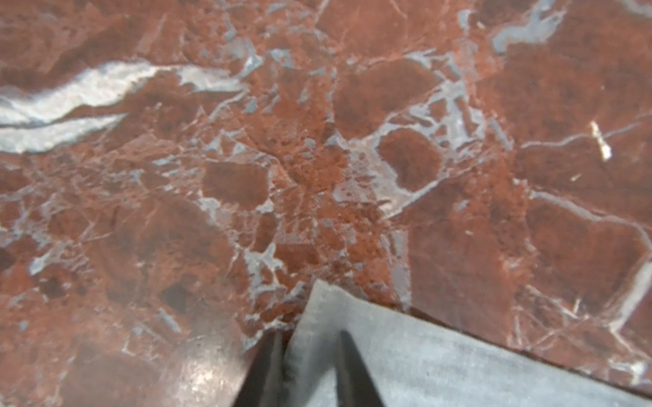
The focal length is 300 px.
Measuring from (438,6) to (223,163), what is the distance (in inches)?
3.10

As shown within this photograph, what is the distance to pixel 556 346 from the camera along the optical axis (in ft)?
0.348

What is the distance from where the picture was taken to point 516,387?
0.350 ft

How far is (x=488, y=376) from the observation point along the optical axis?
0.106 meters

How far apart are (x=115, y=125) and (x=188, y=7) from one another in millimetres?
40

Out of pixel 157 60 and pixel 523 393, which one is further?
pixel 523 393

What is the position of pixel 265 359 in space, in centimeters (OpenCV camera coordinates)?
(-1.6, 3.8, 8.2)

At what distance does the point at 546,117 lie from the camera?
0.095 metres

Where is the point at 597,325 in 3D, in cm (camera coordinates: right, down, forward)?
(8.7, 3.7, 10.6)

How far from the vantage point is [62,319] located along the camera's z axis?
0.095 metres

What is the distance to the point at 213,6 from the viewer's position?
0.276 feet

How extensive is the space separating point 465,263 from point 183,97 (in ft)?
0.330

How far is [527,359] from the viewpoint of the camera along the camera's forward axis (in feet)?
0.347

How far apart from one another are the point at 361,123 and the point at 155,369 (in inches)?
3.93

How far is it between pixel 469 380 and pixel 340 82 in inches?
3.89

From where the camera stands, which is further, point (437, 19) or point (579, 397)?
point (579, 397)

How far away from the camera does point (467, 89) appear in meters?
0.092

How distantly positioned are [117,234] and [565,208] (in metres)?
0.141

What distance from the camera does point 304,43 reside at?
0.087 metres

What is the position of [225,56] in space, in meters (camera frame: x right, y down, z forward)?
(-0.030, -0.042, 0.086)
